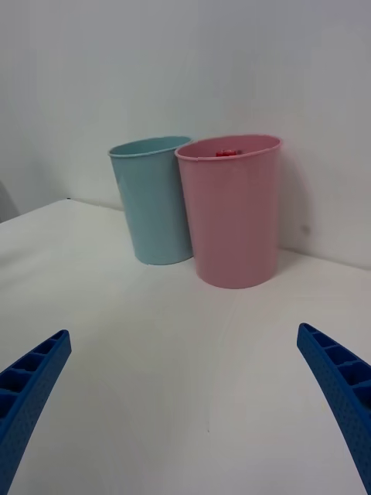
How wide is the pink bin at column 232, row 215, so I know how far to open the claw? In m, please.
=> Approximately 0.142 m.
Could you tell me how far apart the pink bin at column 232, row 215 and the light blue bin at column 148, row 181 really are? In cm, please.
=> 16.4 cm or so.
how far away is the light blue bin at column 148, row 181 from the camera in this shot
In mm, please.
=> Roughly 523 mm from the viewpoint.
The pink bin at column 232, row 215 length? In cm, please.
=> I'd put the pink bin at column 232, row 215 at 26.5 cm.
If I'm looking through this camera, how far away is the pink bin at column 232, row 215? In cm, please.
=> Depth: 44.9 cm.
